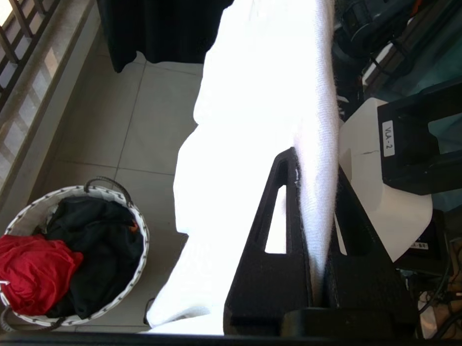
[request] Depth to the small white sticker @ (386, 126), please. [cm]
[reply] 31.4 centimeters
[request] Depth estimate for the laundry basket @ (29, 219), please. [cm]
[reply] 92.9 centimeters
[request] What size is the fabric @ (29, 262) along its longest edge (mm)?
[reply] 228 millimeters
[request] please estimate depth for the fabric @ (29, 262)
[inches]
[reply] 32.3 inches
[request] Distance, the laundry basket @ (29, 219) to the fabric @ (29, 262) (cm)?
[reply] 16.7 centimeters
